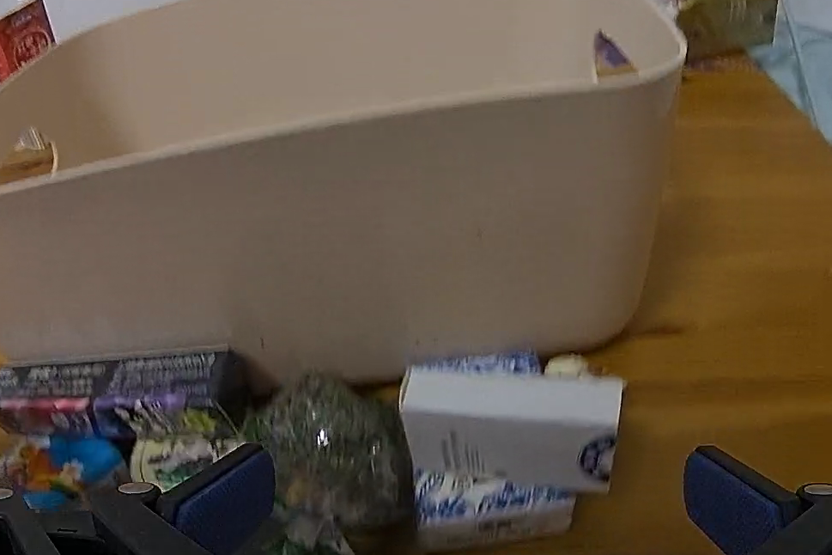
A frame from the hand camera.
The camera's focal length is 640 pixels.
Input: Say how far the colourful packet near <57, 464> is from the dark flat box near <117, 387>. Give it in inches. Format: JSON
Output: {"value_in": 1.8}
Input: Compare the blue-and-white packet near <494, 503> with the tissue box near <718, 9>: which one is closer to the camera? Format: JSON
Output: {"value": "blue-and-white packet"}
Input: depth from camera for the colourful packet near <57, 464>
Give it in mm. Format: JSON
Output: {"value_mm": 191}
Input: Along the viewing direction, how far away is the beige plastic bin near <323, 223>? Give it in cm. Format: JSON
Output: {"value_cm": 17.3}
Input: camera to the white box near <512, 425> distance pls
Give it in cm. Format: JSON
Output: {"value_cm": 16.7}
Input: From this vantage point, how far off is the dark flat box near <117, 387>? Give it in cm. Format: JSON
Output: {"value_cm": 18.8}
